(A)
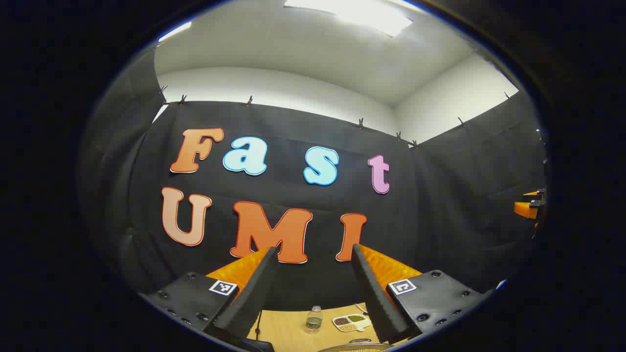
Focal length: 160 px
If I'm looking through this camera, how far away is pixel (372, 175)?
70.1 centimetres
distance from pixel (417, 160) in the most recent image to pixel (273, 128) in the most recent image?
83.7 centimetres
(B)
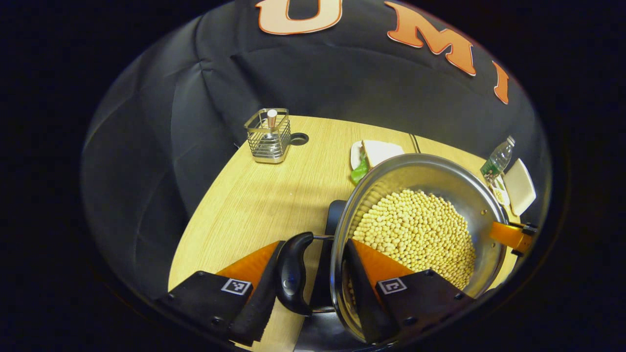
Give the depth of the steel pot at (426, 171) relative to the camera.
17.4 centimetres
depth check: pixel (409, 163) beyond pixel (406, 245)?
yes
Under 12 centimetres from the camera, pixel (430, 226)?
no
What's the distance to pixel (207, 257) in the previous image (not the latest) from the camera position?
45.8 centimetres
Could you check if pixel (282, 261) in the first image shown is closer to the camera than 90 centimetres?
yes
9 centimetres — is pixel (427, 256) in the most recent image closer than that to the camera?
no
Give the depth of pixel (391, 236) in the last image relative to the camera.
15.4 centimetres
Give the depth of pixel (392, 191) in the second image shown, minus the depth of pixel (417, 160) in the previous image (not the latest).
-59.8 centimetres
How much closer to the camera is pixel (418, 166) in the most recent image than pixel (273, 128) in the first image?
50.5 centimetres
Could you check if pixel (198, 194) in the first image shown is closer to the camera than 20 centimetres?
no
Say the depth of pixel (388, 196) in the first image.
68.9 centimetres
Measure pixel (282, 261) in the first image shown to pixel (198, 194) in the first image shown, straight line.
46.7 centimetres
